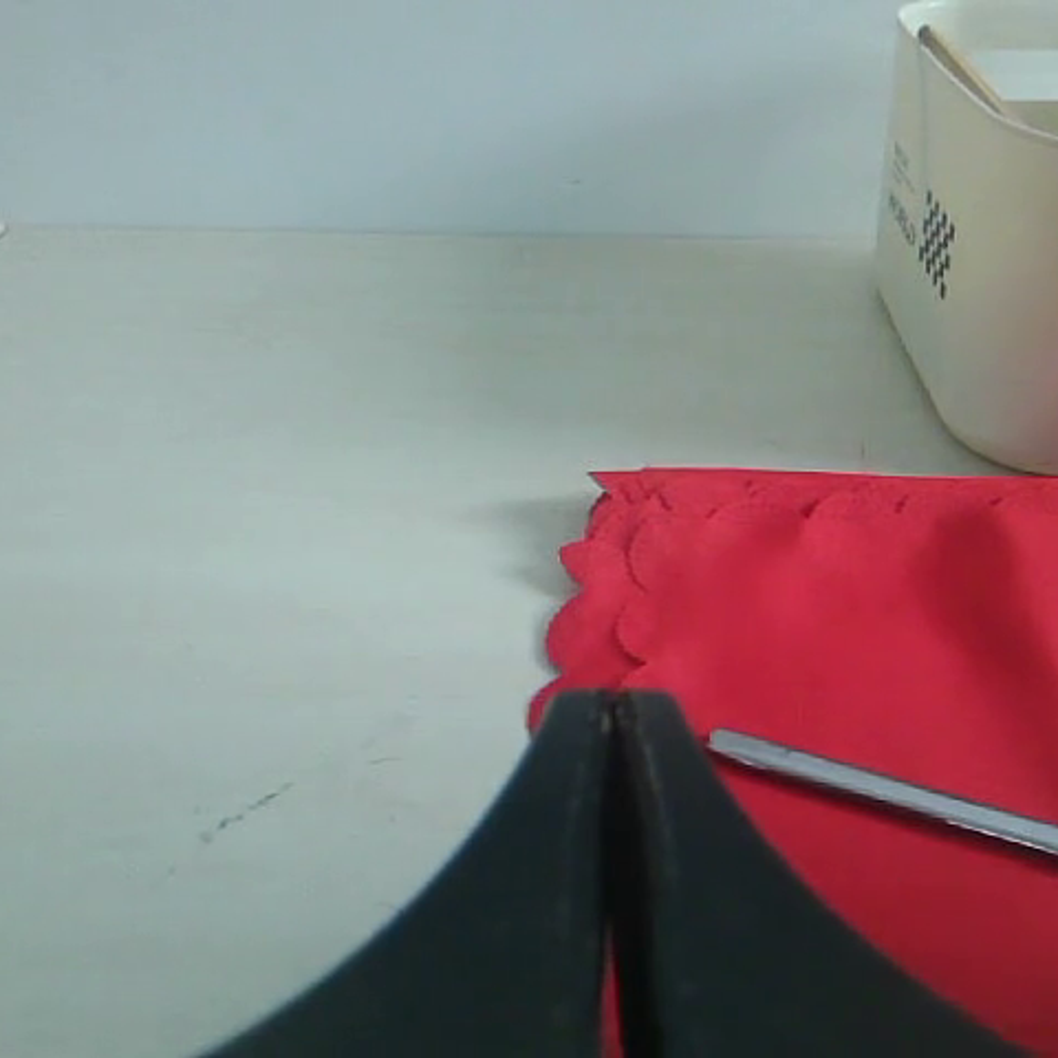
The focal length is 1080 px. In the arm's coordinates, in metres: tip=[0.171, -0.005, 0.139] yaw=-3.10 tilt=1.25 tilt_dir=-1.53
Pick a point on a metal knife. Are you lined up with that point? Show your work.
Metal knife: at (1010, 832)
Spot straight below the gripper: below the image
Error right in the image ~ 0.110 m
Error up in the image ~ 0.103 m
Image right, in the arm's axes = (cos(yaw), sin(yaw)) = (cos(-3.10), sin(-3.10)) = (-0.999, -0.042)
Image up, in the arm's axes = (-sin(yaw), cos(yaw)) = (0.042, -0.999)
Move = error right * image right + error up * image up = 0.110 * (-0.999, -0.042) + 0.103 * (0.042, -0.999) = (-0.106, -0.108) m
New position = tip + move = (0.171, -0.005) + (-0.106, -0.108) = (0.065, -0.113) m
Distance to move = sqrt((-0.106)**2 + (-0.108)**2) = 0.151 m
Lined up (within 0.02 m)? 0.151 >= 0.02, so no
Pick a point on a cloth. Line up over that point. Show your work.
Cloth: at (968, 618)
Spot straight below the gripper: below the image
Error right in the image ~ 0.120 m
Error up in the image ~ 0.186 m
Image right, in the arm's axes = (cos(yaw), sin(yaw)) = (cos(-3.10), sin(-3.10)) = (-0.999, -0.042)
Image up, in the arm's axes = (-sin(yaw), cos(yaw)) = (0.042, -0.999)
Move = error right * image right + error up * image up = 0.120 * (-0.999, -0.042) + 0.186 * (0.042, -0.999) = (-0.112, -0.191) m
New position = tip + move = (0.171, -0.005) + (-0.112, -0.191) = (0.059, -0.196) m
Distance to move = sqrt((-0.112)**2 + (-0.191)**2) = 0.221 m
Lined up before the move (within 0.02 m)? 0.221 >= 0.02, so no
